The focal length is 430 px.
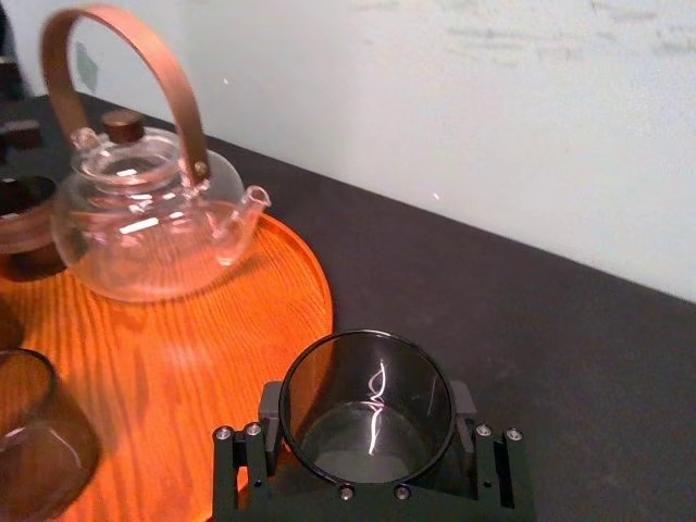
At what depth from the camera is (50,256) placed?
33.6 cm

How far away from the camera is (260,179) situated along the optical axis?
49.6 cm

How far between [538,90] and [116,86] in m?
0.652

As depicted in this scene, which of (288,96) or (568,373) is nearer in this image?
(568,373)

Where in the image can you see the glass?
[368, 405]

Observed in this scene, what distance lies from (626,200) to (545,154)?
0.072 m

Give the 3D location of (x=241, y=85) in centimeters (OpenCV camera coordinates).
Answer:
(-13.1, -22.1, 51.6)

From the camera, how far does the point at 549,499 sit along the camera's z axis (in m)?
0.215

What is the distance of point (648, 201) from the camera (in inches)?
12.91

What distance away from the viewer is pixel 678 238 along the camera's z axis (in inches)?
12.97

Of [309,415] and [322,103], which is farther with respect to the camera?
[322,103]

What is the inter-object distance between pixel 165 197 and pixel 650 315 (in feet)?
1.193

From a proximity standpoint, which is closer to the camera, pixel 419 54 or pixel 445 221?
pixel 419 54

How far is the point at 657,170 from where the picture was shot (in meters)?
0.315

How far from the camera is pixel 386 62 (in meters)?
0.393

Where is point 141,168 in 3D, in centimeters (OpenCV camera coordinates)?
(-14.3, -6.8, 29.2)

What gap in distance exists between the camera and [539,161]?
0.360m

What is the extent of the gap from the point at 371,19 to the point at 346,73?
57 mm
